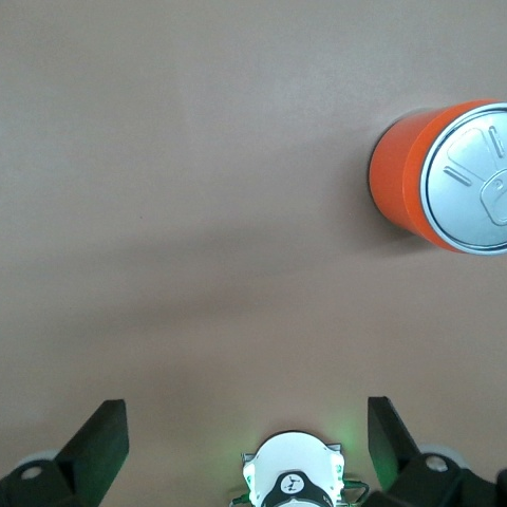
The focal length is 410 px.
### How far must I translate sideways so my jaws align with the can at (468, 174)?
22.3 centimeters right

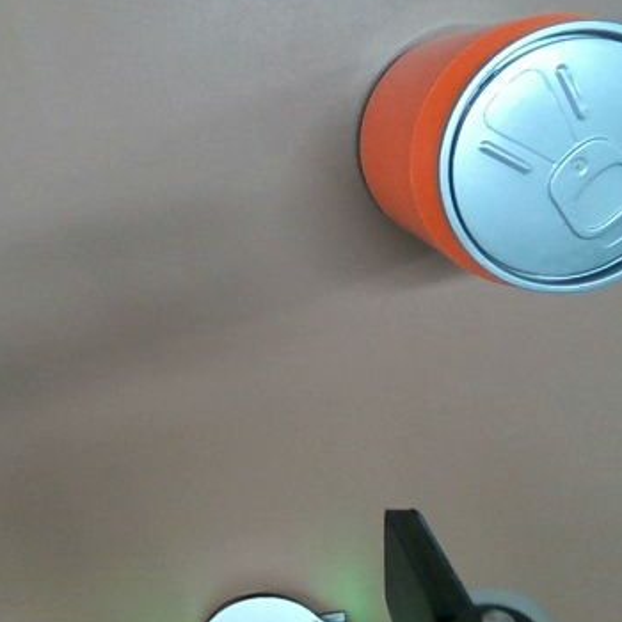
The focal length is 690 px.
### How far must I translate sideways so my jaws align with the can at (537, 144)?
19.9 centimeters right

